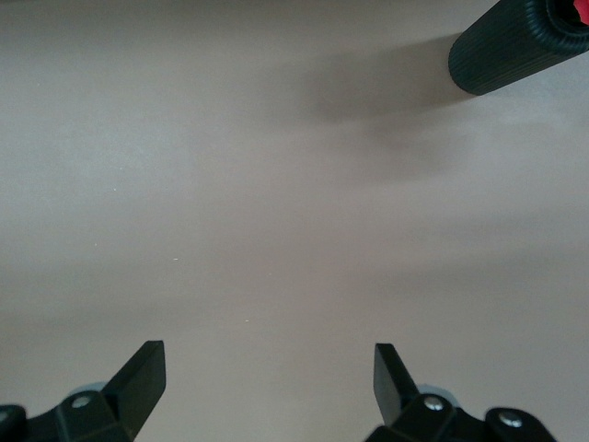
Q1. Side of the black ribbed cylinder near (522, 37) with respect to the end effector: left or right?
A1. right

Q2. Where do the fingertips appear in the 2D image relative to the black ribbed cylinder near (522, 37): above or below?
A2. The fingertips appear below the black ribbed cylinder near (522, 37) in the 2D image.

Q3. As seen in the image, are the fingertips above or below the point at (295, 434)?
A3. In the image, the fingertips are above the point at (295, 434).

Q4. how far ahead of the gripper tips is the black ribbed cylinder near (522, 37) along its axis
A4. Close to 23cm.

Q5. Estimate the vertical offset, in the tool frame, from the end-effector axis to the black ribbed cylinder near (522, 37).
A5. Move the gripper 23cm up.

